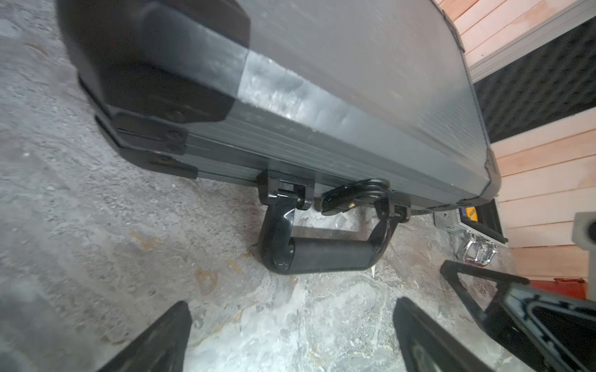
Approach-axis distance from fingertips to the black latch located at column 351, row 196, please. Roughly is fine. Tell me briefly. -> About 7 cm along the axis.
Which direction and how far sideways to align the fingertips with the black latch located at column 351, row 196? Roughly is fine. Tell me briefly. -> I'd say 4 cm right.
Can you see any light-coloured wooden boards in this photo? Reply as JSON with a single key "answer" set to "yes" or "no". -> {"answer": "yes"}
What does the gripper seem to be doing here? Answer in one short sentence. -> It seems to be reaching toward the handle or latch area of a closed grey case.
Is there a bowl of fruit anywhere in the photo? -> No, there isn't.
